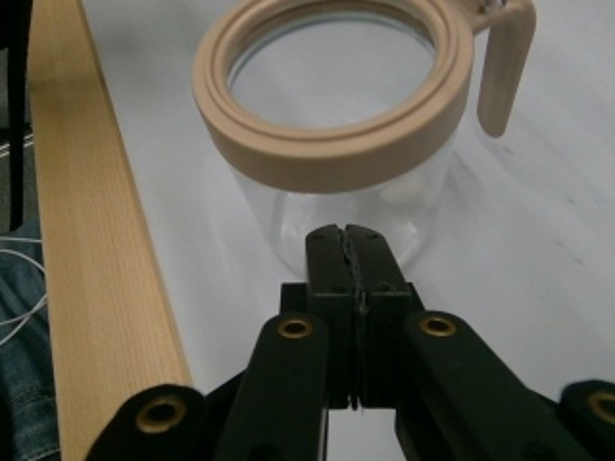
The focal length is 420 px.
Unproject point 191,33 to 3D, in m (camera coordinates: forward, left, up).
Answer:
(0.278, 0.078, 0.132)

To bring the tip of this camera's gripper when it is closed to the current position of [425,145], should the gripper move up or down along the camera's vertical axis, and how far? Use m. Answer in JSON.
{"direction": "up", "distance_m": 0.028}

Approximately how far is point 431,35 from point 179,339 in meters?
0.150

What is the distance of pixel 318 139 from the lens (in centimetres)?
10.1

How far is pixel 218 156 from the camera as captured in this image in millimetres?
225

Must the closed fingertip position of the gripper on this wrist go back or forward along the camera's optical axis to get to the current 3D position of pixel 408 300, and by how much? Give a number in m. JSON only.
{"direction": "back", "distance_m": 0.037}

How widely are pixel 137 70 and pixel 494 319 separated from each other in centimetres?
25.0

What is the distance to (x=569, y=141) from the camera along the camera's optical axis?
0.198 m

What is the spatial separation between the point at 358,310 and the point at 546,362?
0.116 metres

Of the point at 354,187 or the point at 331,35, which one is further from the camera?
the point at 331,35

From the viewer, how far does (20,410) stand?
0.733 ft

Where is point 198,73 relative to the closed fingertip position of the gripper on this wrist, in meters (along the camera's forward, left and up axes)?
(0.008, 0.040, 0.052)

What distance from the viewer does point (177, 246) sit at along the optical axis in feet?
0.659

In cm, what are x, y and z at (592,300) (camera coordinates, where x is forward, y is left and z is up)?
(16.3, -11.2, -2.8)

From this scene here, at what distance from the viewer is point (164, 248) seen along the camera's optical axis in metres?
0.201

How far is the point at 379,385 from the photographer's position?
0.076 m

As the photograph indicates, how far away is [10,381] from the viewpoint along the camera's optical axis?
23.3cm

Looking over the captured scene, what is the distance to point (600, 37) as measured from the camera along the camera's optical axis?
226 millimetres

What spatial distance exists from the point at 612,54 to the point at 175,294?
254 millimetres

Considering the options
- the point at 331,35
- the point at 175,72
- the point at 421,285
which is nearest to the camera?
the point at 331,35

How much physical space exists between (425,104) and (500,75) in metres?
0.068

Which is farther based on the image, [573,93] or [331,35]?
[573,93]

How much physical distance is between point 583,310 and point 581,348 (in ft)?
0.050

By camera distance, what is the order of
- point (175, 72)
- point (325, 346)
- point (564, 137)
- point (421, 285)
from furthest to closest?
point (175, 72)
point (564, 137)
point (421, 285)
point (325, 346)

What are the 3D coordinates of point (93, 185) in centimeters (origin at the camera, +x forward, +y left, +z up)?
(24.5, 12.6, 2.7)

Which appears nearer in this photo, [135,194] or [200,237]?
[200,237]

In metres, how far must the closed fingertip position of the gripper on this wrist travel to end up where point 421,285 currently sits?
0.076
